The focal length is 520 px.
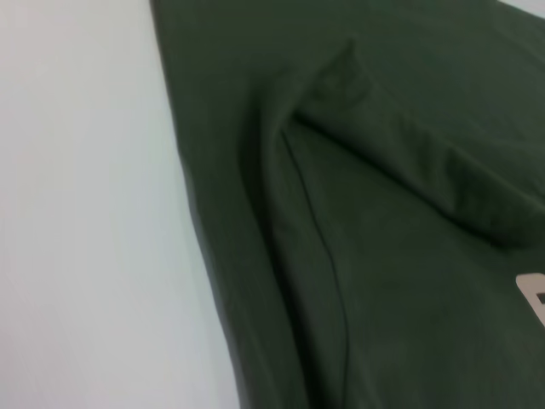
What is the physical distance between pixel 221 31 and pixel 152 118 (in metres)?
0.09

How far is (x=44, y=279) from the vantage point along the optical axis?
18.7 centimetres

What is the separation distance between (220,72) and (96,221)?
0.12 metres

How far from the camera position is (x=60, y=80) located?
0.24m

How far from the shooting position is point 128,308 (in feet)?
0.64

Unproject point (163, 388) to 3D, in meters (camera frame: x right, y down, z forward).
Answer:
(-0.036, 0.063, 0.183)

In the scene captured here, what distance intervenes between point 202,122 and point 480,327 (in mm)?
176

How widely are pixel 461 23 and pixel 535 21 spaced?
15.1 cm

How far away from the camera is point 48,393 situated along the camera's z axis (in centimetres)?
16.7

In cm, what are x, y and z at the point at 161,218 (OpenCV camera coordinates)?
(-4.5, 0.5, 22.3)

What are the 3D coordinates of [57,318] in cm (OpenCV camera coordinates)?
(-7.2, 3.8, 18.1)

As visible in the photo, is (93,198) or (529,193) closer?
(93,198)

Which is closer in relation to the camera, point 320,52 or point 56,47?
point 56,47

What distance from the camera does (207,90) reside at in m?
0.28

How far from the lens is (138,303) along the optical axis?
197 mm

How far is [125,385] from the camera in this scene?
0.18 meters

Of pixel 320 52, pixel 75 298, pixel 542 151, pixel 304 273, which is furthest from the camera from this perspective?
pixel 542 151

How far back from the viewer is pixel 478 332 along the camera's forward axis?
10.40 inches

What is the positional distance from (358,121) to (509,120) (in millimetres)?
173

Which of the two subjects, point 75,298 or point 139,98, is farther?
point 139,98

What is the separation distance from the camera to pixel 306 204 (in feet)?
0.85

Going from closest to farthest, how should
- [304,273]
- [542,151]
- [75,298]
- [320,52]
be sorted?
[75,298]
[304,273]
[320,52]
[542,151]
